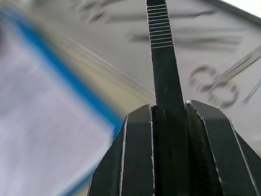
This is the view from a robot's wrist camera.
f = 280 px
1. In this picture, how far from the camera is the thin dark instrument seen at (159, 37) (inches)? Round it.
Somewhere near 5 in.
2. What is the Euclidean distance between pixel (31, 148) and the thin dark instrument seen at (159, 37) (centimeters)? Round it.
It comes to 13 cm.
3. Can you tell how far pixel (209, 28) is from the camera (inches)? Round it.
Roughly 11 in.
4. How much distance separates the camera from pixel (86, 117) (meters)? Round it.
0.21 m from the camera.
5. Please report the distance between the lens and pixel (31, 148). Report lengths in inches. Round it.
Around 8 in.
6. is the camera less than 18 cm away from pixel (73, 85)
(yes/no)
no
